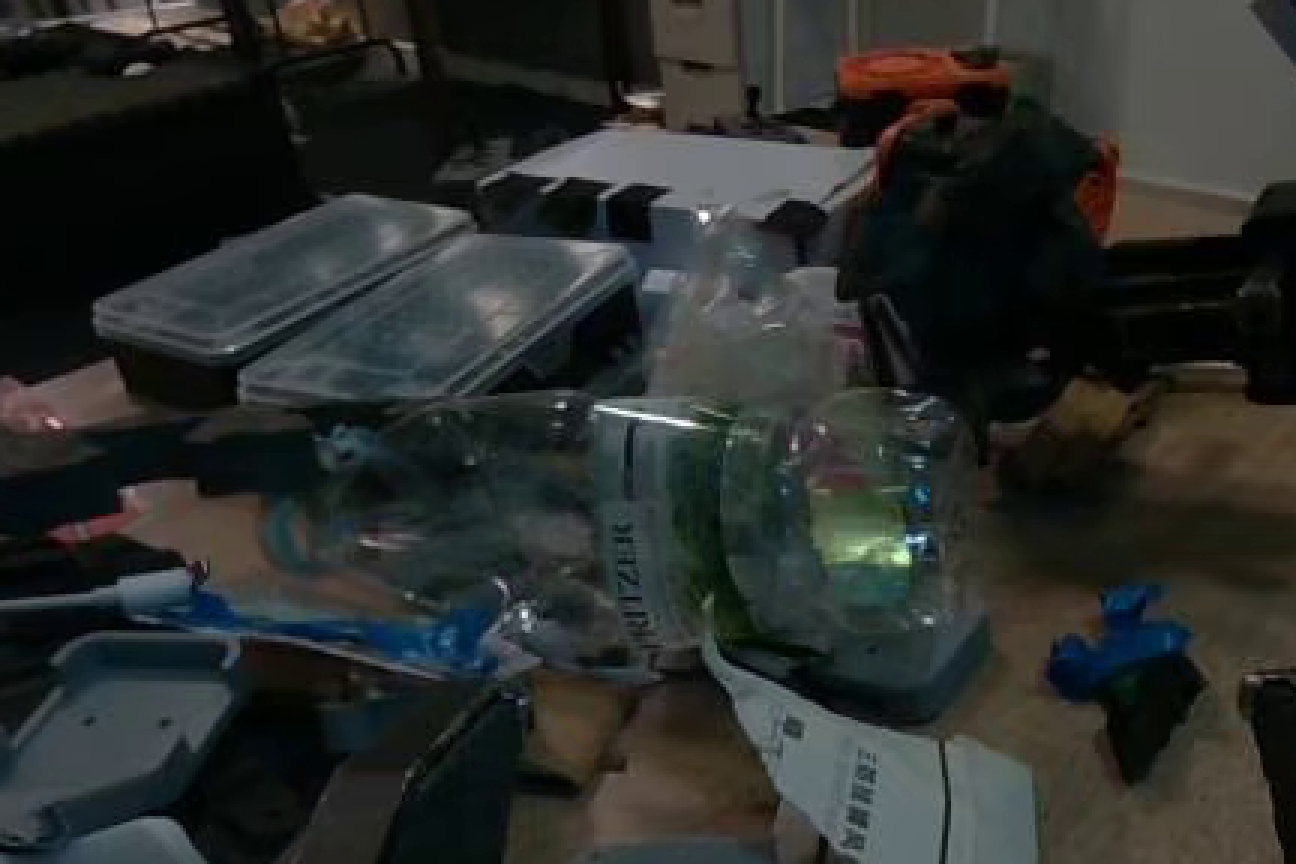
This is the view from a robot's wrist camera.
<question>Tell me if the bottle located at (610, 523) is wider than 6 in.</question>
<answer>No</answer>
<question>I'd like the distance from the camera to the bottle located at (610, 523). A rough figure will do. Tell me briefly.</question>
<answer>Along the camera's viewing axis, the bottle located at (610, 523) is 33 cm out.</answer>
